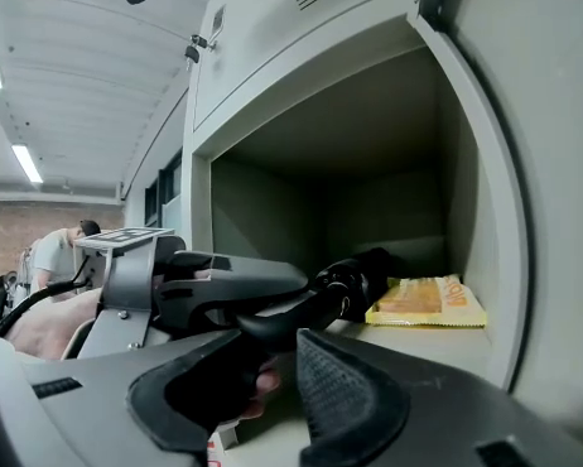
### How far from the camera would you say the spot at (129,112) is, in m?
The z-distance from the camera to the spot at (129,112) is 1.51 metres.

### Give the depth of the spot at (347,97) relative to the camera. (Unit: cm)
Relative to the camera, the spot at (347,97) sits at a depth of 18 centimetres.

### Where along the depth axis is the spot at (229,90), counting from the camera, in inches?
Looking through the camera, the spot at (229,90) is about 6 inches away.

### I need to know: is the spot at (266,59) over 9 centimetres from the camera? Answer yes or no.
Yes

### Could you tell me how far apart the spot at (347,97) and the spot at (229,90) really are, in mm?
The segment joining the spot at (347,97) and the spot at (229,90) has a length of 127 millimetres.

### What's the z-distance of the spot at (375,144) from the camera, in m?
Looking through the camera, the spot at (375,144) is about 0.29 metres away.

